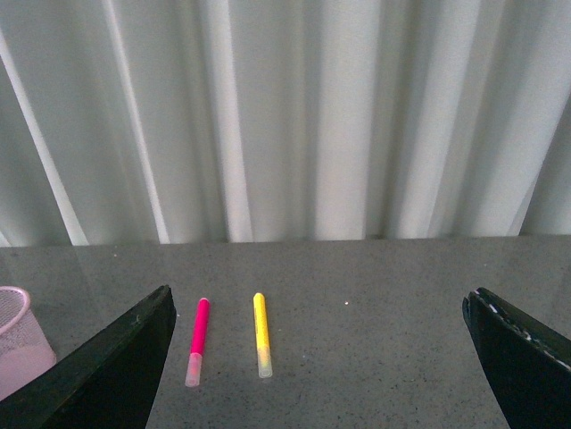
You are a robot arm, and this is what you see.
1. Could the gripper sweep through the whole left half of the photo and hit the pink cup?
yes
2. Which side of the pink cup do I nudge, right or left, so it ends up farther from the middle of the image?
right
